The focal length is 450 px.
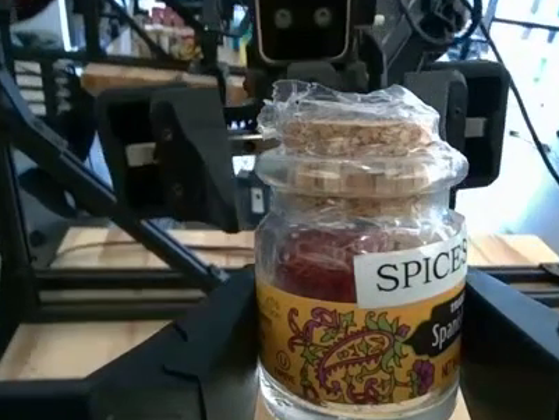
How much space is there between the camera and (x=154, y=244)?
47.3 cm

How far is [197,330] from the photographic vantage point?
0.073 metres

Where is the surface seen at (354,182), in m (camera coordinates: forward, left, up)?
(0.070, -0.012, 0.004)

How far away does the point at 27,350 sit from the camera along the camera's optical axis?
0.471 m

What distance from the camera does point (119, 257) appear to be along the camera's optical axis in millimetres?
615

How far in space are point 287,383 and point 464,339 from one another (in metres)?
0.041

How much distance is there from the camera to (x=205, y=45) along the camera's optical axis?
1643 millimetres

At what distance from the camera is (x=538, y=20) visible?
379.2 cm

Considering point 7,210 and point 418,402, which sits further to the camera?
point 7,210

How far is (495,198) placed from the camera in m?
2.854

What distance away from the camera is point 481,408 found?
0.089 meters

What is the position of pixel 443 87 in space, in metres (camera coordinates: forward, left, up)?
(0.187, -0.070, 0.052)

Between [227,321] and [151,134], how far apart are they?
149 mm

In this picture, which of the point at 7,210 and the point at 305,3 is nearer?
the point at 305,3

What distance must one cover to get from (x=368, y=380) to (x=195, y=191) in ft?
0.439

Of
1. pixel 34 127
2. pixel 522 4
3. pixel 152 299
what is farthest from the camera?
pixel 522 4

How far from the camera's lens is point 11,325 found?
488 mm

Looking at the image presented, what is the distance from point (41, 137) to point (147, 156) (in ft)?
0.828

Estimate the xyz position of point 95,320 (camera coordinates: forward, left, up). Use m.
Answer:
(0.515, 0.201, -0.121)

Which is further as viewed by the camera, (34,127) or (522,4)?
(522,4)

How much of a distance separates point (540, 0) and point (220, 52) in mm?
3440

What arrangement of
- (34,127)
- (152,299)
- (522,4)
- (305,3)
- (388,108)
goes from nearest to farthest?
(388,108) < (305,3) < (34,127) < (152,299) < (522,4)

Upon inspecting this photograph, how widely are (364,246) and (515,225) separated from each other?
2.812 meters
